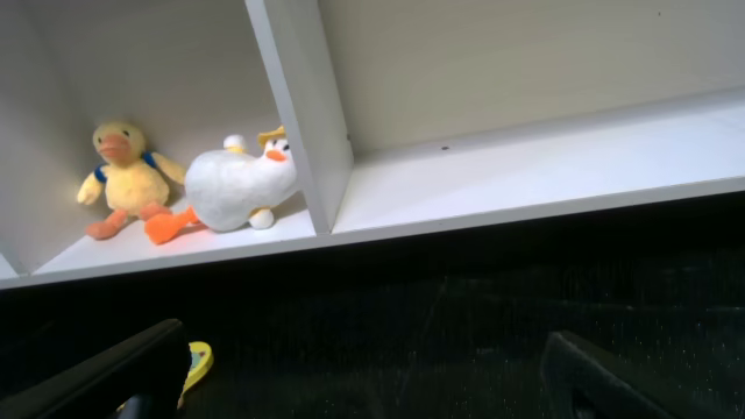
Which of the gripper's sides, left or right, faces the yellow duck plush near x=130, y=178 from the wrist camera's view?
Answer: left
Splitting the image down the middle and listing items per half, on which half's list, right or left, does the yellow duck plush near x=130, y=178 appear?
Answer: left
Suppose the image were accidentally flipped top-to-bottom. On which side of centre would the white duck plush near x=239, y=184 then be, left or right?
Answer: left
